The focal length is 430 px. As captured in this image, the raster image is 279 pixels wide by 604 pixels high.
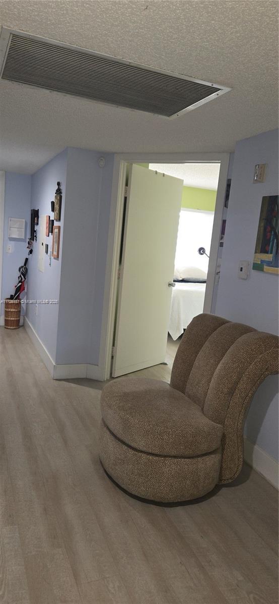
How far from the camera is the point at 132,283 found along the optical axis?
4.20 meters

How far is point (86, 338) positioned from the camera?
4.19 m

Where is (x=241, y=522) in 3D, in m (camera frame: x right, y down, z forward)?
(0.53, 1.16, 2.25)

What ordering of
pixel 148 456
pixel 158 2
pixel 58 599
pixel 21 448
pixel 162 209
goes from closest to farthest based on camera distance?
pixel 158 2
pixel 58 599
pixel 148 456
pixel 21 448
pixel 162 209

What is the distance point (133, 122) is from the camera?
8.78ft

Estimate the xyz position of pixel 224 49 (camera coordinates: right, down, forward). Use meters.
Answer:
(0.32, -0.95, 1.61)

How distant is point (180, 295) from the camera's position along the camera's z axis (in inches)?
227

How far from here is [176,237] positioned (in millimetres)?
4652

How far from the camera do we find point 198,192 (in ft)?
24.4

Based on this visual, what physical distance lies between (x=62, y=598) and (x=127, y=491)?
0.75 meters

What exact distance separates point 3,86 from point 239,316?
201 centimetres

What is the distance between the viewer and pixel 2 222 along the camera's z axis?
595 centimetres

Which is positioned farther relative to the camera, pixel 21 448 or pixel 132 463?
pixel 21 448

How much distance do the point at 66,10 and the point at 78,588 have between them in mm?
2160

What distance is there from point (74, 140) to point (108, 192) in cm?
60

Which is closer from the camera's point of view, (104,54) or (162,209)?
(104,54)

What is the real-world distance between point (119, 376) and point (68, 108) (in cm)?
261

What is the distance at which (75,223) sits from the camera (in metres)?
3.94

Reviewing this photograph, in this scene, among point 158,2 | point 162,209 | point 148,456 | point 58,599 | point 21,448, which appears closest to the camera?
point 158,2

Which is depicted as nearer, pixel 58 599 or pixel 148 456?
pixel 58 599

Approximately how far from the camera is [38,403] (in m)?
3.50

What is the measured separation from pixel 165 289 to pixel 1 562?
3215 mm

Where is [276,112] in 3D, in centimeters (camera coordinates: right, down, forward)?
(73, -101, 229)
